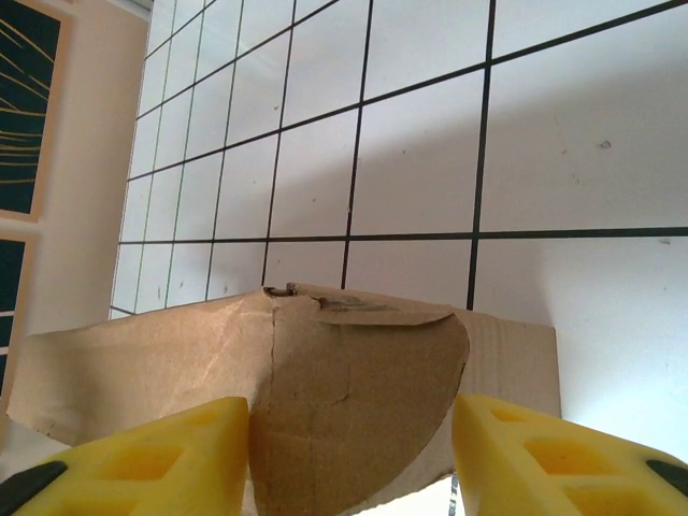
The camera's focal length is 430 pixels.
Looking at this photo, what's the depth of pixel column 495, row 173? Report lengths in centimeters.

Roughly 23.2 centimeters from the viewpoint.

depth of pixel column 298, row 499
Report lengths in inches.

3.0 inches, roughly.

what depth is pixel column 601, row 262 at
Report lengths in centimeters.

Close to 19.0 centimeters.

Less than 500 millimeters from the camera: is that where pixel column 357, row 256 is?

Yes.

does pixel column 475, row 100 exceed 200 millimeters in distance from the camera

Yes.

